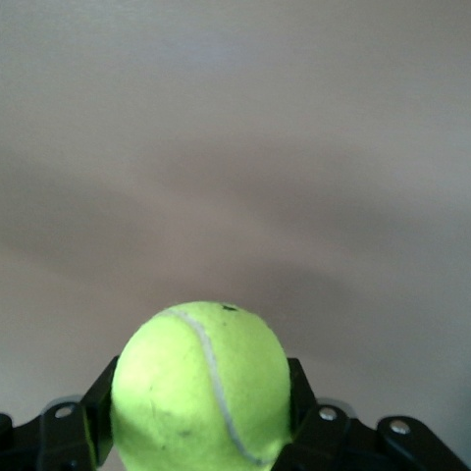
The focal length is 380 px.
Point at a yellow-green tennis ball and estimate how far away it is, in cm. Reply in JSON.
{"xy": [202, 383], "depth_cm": 11.1}
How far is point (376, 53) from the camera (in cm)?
19.8
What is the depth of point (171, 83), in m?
0.203
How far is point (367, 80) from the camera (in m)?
0.203
